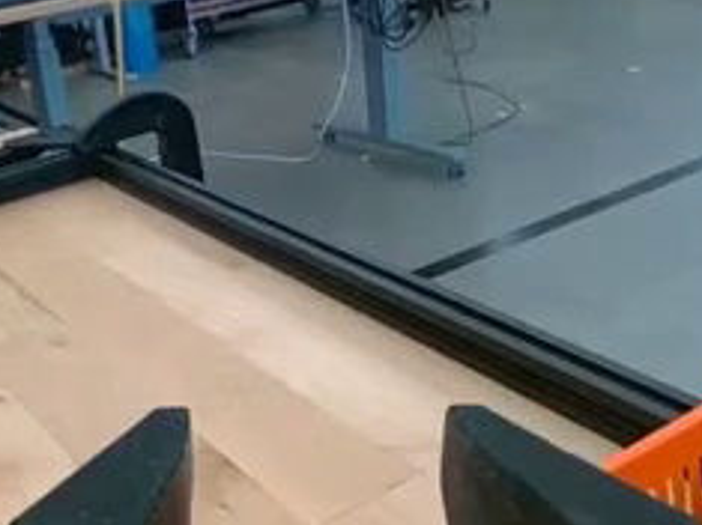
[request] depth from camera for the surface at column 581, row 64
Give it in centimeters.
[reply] Looks like 417.0 centimeters.
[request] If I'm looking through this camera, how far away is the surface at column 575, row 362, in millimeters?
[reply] That's 386 millimeters.
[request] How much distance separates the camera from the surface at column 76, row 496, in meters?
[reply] Its depth is about 0.077 meters.
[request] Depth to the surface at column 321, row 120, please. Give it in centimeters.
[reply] Close to 374.4 centimeters.
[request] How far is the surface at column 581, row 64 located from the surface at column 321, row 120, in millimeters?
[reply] They're about 1174 millimeters apart.
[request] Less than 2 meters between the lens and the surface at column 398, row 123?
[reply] Nope
